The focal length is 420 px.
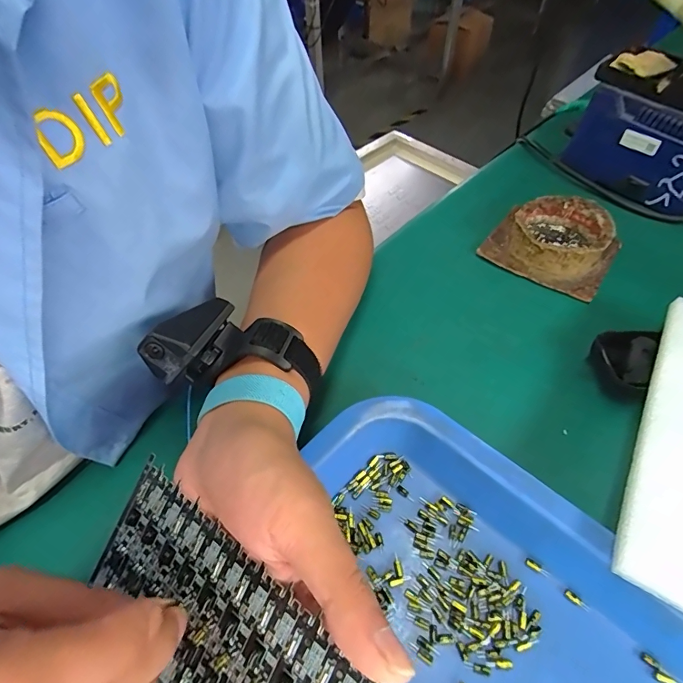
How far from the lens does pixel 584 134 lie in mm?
468

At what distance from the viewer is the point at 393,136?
0.977 m

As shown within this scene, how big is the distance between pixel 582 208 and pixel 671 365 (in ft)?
0.612

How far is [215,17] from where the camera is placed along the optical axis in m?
0.201

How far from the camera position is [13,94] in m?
0.137

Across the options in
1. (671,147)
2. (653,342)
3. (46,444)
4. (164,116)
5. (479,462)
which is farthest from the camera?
(671,147)

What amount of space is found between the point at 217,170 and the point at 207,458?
0.563 ft

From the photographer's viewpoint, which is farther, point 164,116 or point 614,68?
point 614,68

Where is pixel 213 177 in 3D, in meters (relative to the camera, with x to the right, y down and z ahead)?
(-0.079, -0.101, 0.258)

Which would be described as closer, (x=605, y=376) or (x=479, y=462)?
(x=479, y=462)

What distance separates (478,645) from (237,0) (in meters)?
0.348

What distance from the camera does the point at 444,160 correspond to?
918mm

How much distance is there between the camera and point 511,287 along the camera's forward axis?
39.3 centimetres

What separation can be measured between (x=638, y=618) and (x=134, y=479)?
0.320 metres

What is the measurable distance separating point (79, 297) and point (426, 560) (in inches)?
9.68

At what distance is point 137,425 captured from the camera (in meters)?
0.314

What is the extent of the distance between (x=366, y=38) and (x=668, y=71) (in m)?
2.193

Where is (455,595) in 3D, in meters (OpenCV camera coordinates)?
(0.064, 0.142, 0.234)

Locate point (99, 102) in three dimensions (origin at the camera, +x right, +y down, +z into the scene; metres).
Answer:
(-0.106, -0.105, 0.184)

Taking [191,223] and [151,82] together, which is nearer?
[151,82]

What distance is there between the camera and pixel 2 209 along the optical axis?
6.24 inches

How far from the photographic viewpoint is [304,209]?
319 mm

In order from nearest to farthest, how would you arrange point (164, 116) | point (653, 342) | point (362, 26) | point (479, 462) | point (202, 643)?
point (202, 643) → point (164, 116) → point (479, 462) → point (653, 342) → point (362, 26)
